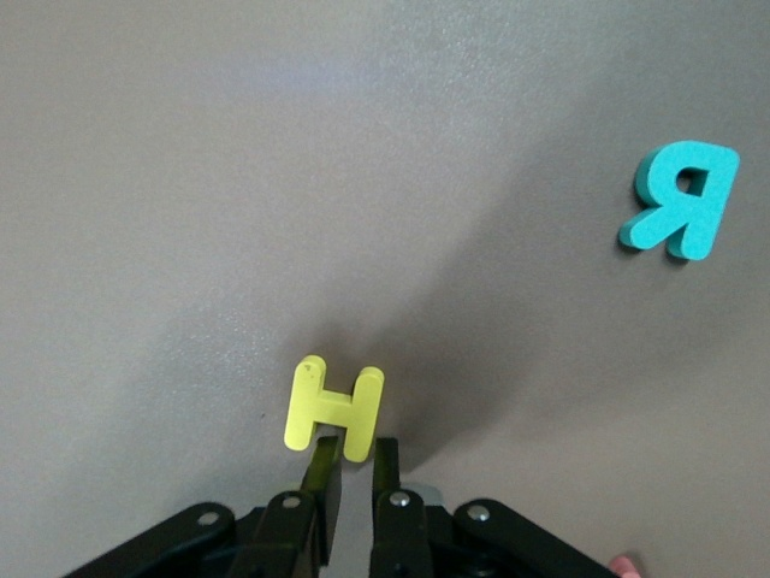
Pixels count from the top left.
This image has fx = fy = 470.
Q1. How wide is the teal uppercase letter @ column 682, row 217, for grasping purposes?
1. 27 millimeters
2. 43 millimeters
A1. 1. 27 millimeters

